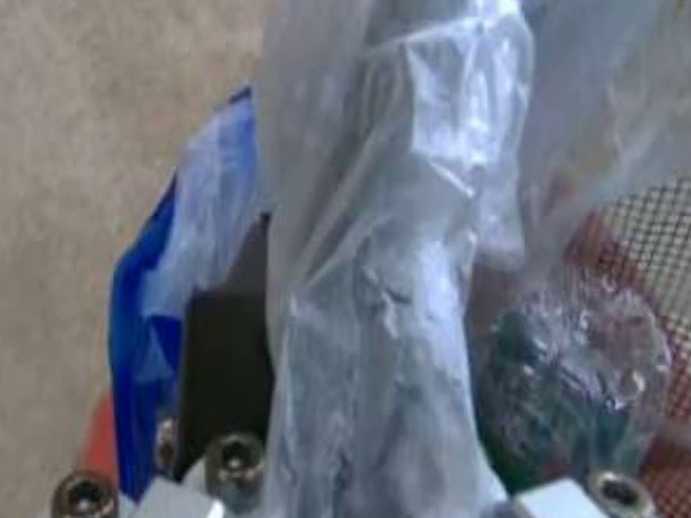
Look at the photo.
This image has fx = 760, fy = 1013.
<question>From this vantage point, how far off is point (13, 193)?
Options: 105.7 centimeters | 215.1 centimeters | 51.9 centimeters</question>
<answer>51.9 centimeters</answer>
<question>Could you estimate how far point (36, 366) is from the camera?
Options: 47.7 centimeters | 22.7 centimeters | 32.9 centimeters | 15.7 centimeters</question>
<answer>47.7 centimeters</answer>
<question>I'd like to know which is nearer the camera: point (162, 103) or point (24, 206).
Options: point (24, 206) | point (162, 103)</question>
<answer>point (24, 206)</answer>
<question>Please verify whether the lens is less than 80 centimeters from point (50, 105).
Options: Yes | No</question>
<answer>Yes</answer>
<question>Estimate the distance between the camera and point (19, 206).
Options: 24.7 centimeters | 51.8 centimeters</question>
<answer>51.8 centimeters</answer>
<question>Guess how far point (73, 175) is from the lens.
Options: 87.8 centimeters | 55.9 centimeters | 137.7 centimeters | 35.7 centimeters</question>
<answer>55.9 centimeters</answer>
